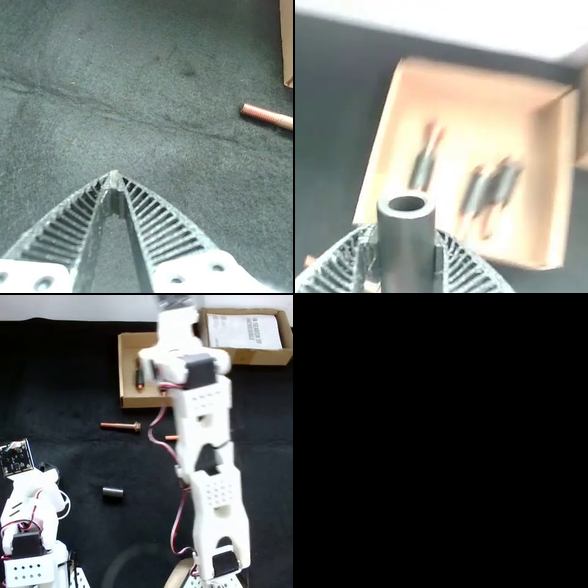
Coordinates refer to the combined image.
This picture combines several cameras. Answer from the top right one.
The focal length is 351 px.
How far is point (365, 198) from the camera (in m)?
0.279
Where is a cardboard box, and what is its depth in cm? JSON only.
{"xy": [476, 76], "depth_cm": 30.9}
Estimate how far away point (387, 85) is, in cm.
35.6
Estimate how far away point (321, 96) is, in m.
0.356
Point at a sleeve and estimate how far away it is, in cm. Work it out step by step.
Location: (406, 264)
Opposite edges: (377, 250), (434, 250)
Apparent span = 434 − 377 = 57 px
Actual span ≈ 2.0 cm
Distance = focal length × actual span ÷ apparent span = 351 × 2.0 ÷ 57 = 12.3 cm
